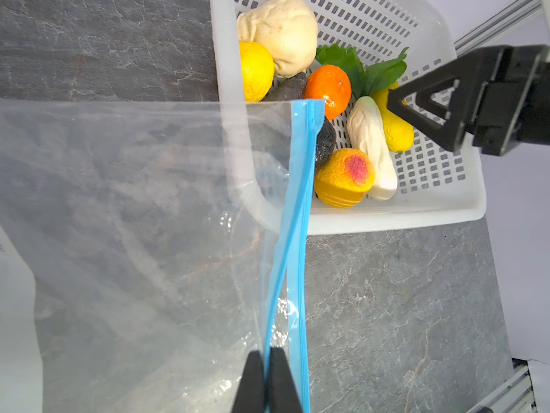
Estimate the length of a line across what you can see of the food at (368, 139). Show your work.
Actual span: about 12.8 cm
Opposite edges: (358, 100), (383, 199)
Apparent span = sqrt((383 - 358)^2 + (199 - 100)^2) = 102 px
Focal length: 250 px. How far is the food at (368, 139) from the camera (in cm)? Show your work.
Depth = focal length * actual span / apparent span = 250 * 12.8 / 102 = 31.4 cm
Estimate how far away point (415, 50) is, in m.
0.359
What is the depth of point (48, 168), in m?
0.190
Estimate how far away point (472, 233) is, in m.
0.525
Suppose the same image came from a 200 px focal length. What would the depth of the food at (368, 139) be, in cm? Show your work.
Depth = focal length * actual span / apparent span = 200 * 12.8 / 102 = 25.1 cm
